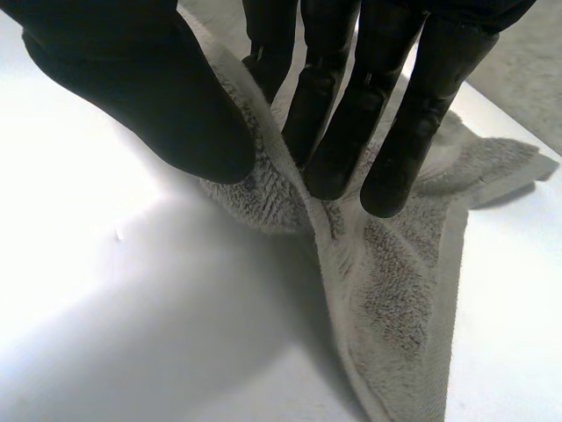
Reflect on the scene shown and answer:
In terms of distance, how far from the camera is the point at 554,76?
503mm

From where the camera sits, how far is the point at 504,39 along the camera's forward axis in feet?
1.743

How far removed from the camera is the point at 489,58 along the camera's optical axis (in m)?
0.552

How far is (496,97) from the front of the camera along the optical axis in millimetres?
559

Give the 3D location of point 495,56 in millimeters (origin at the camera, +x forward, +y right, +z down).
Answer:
(545, 346, -241)

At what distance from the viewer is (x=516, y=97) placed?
0.541m

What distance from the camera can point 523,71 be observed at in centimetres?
52.6

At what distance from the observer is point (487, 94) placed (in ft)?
1.855

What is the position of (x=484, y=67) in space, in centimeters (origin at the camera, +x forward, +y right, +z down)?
(55.9, 33.7, -23.0)

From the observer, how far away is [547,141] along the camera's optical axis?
52.8 centimetres

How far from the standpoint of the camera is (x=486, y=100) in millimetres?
557

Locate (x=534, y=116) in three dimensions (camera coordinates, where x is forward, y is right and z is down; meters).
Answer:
(0.532, 0.399, -0.142)
